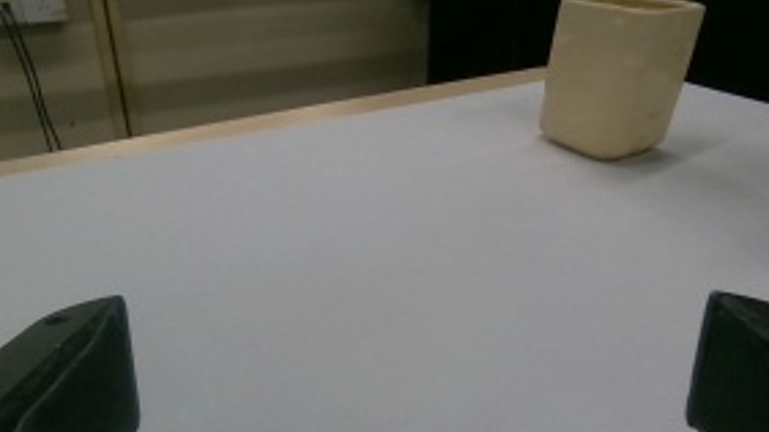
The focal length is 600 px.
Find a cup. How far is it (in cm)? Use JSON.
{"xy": [625, 34], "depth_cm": 40.5}
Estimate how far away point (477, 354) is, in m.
0.26
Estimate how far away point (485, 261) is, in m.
0.33
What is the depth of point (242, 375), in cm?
24.7
